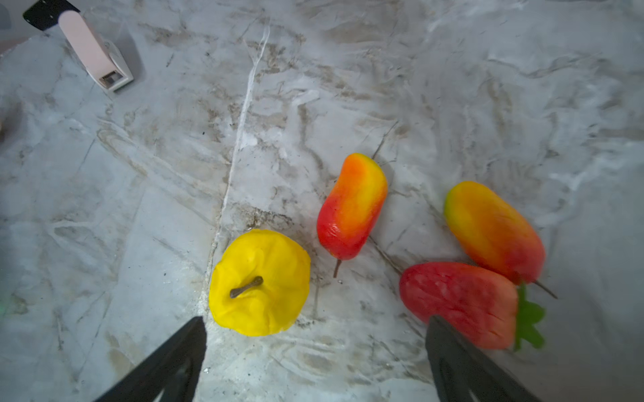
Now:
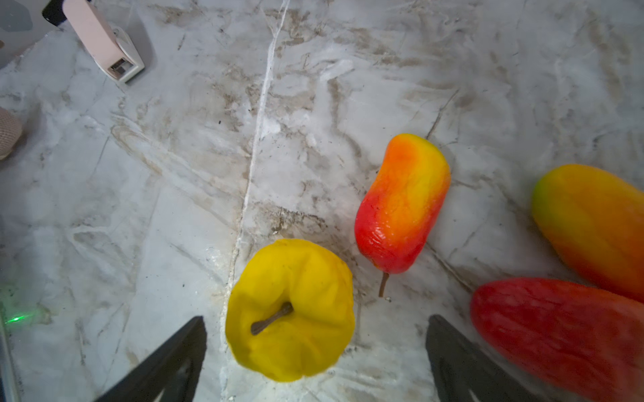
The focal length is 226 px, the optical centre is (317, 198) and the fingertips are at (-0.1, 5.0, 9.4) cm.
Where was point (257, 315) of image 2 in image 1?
[234, 284]
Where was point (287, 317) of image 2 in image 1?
[258, 286]
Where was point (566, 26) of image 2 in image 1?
[473, 81]
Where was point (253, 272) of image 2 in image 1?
[232, 252]
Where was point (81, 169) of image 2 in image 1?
[64, 168]
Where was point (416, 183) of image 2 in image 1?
[363, 192]
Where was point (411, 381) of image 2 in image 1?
[355, 345]
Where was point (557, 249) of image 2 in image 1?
[459, 242]
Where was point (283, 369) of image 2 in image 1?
[252, 324]
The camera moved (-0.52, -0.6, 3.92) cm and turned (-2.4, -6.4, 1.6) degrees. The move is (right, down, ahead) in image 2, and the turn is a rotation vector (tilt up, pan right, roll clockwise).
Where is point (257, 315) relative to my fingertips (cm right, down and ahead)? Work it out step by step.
Match in image 1: (234, 284)
Lens distortion: small
Corrected for the turn = (234, 284) rotated by (2.4, 6.4, -1.6) degrees = (265, 273)
Parallax in y = 273 − 315 = -42 px
Pixels from centre = 273 − 198 = 75 px
Depth = (focal length × move down − pixels from centre × move ahead) / parallax = (226 × (-0.6) − 75 × 3.92) / (-42) = (-135.6 − 294) / (-42) = -429.6 / (-42) = 10.2 cm
Right of the camera ≈ -2.7 cm
Down from the camera ≈ 5.0 cm
Offset = (right, down, depth) − fingertips = (-2.7, 5.0, 10.2) − (-0.1, 5.0, 9.4) = (-2.6, 0.0, 0.8) cm
Would the fingertips close on that exact spot? maybe
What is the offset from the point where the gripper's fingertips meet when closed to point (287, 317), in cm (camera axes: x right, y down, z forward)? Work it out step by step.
Match in image 1: (258, 286)
Lens distortion: small
Corrected for the turn = (258, 286) rotated by (2.4, 6.4, -1.6) degrees = (287, 275)
Parallax in y = 275 − 317 = -42 px
Pixels from centre = 275 − 198 = 77 px
Depth = (focal length × move down − pixels from centre × move ahead) / parallax = (226 × (-0.6) − 77 × 3.92) / (-42) = (-135.6 − 301.84) / (-42) = -437.44 / (-42) = 10.4 cm
Right of the camera ≈ -1.3 cm
Down from the camera ≈ 5.1 cm
Offset = (right, down, depth) − fingertips = (-1.3, 5.1, 10.4) − (-0.1, 5.0, 9.4) = (-1.2, 0.1, 1.0) cm
Would the fingertips close on that exact spot? maybe
